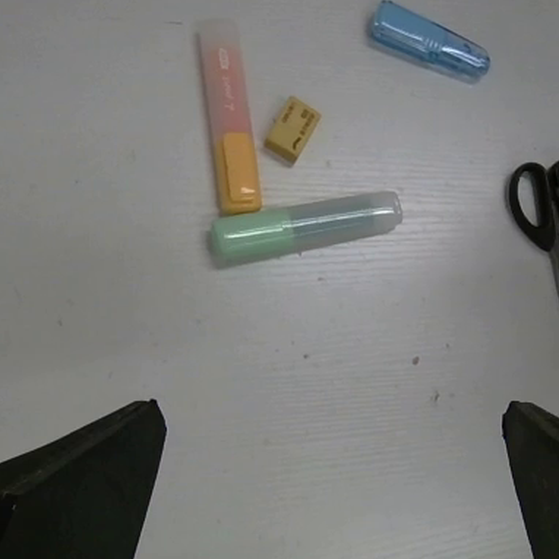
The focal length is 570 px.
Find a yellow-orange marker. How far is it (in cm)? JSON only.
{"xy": [220, 43], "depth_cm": 33.7}
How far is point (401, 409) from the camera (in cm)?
35.7
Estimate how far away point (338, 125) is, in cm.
36.3
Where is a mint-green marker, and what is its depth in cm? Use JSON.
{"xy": [268, 233], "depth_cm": 32.7}
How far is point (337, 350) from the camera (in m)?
0.349
